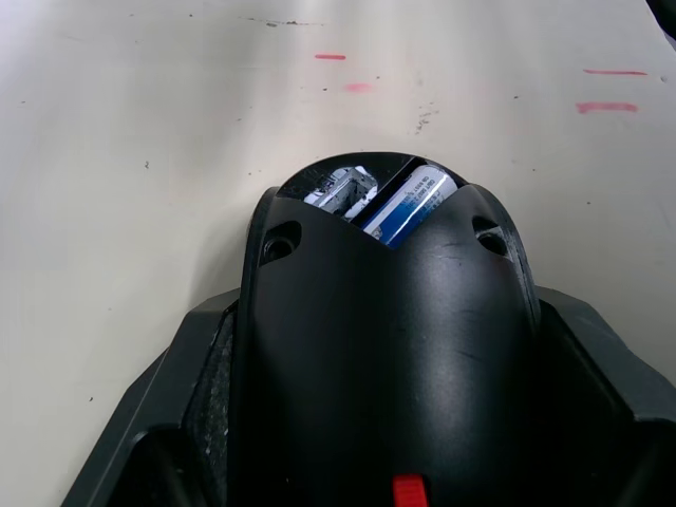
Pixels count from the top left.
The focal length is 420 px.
**Question:** Pixel (365, 322) is less than 40 mm from camera, true? (yes/no)
**Answer:** No

**Question:** Pixel (642, 135) is less than 300 mm from camera, true? (yes/no)
**Answer:** Yes

**Question:** Pixel (135, 108) is less than 100 mm from camera, true? (yes/no)
**Answer:** No

**Question:** Pixel (651, 79) is less than 94 mm from camera, true? (yes/no)
**Answer:** No

**Question:** Pixel (175, 288) is less than 60 mm from camera, true? (yes/no)
**Answer:** No

**Question:** Pixel (249, 276) is less than 40 mm from camera, true? (yes/no)
**Answer:** No

